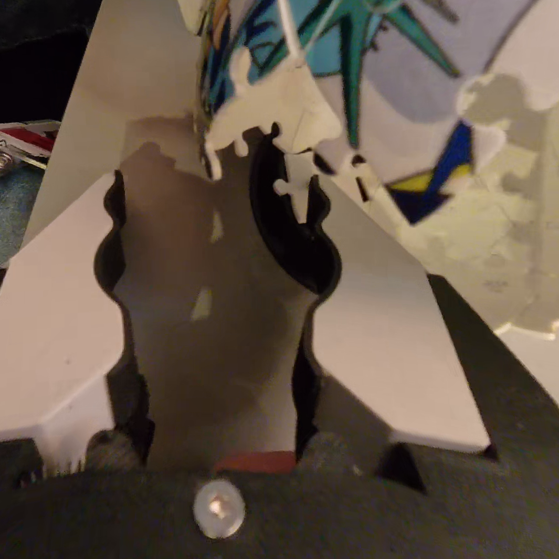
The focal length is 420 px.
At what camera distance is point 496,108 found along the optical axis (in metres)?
0.051

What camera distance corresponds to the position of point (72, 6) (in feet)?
0.830

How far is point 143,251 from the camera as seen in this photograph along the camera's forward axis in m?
0.150

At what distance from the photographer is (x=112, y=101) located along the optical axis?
15.5cm

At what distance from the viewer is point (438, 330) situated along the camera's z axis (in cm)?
8.6

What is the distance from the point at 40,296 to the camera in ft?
0.259

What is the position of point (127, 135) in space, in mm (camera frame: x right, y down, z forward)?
(-62, -58, 155)

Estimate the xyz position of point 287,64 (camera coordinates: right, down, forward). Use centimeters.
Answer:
(0.1, -3.2, 5.9)

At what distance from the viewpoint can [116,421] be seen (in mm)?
75

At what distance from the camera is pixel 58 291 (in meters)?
0.080

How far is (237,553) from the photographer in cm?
5.1

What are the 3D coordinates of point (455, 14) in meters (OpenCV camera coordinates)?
(0.020, -0.031, 0.048)
